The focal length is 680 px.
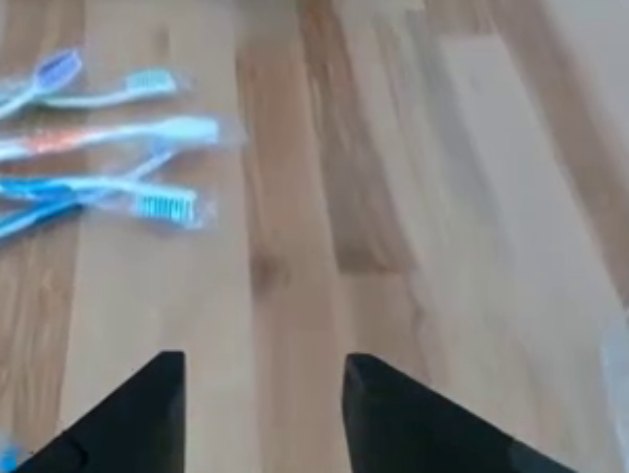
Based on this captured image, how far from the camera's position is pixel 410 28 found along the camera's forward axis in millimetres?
471

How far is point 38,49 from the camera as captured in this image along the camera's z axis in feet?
1.41

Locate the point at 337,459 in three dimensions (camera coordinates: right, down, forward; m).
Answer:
(0.009, 0.093, 0.284)

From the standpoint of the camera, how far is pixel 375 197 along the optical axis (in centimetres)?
37.6

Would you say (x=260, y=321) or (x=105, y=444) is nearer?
(x=105, y=444)

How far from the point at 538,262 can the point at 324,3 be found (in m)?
0.24

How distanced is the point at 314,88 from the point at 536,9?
0.17 meters

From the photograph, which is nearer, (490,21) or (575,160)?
(575,160)

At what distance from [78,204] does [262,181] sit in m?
0.10

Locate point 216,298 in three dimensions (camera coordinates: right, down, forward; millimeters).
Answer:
(-49, 30, 326)

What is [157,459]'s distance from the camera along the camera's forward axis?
0.07m

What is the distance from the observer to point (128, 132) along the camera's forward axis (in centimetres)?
35.2

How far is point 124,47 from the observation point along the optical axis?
43.8cm

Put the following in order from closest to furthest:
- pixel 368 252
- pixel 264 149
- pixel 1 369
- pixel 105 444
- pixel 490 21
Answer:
pixel 105 444 < pixel 1 369 < pixel 368 252 < pixel 264 149 < pixel 490 21

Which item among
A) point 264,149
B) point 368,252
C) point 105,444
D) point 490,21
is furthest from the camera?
point 490,21

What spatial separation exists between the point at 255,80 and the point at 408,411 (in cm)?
36.6

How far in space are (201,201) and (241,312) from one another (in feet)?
0.24

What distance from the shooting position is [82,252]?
33.4cm

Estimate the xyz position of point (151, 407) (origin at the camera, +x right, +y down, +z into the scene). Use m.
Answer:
(-0.020, 0.021, 0.080)

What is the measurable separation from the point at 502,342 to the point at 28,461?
28.9 cm

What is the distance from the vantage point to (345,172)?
38.5 cm

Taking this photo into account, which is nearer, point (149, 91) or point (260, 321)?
point (260, 321)

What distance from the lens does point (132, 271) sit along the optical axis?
1.085 ft
